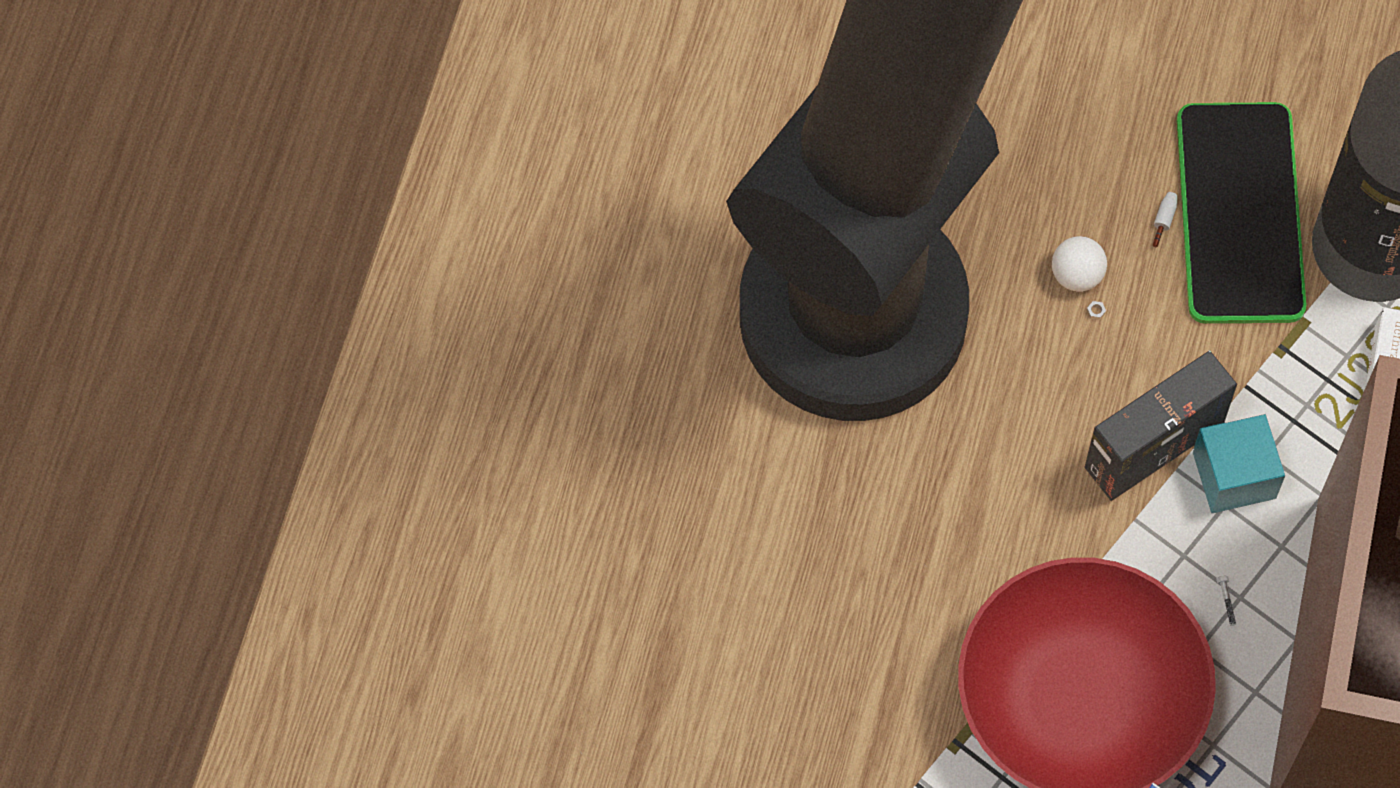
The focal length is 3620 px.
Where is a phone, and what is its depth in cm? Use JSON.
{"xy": [1240, 213], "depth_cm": 219.0}
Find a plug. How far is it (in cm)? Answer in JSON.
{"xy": [1165, 216], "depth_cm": 218.8}
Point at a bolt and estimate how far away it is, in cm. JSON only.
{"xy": [1227, 598], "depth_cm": 210.0}
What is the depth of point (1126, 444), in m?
2.07
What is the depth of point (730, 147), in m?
2.22
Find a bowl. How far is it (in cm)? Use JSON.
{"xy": [1086, 677], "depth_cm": 208.4}
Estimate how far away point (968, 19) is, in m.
1.69
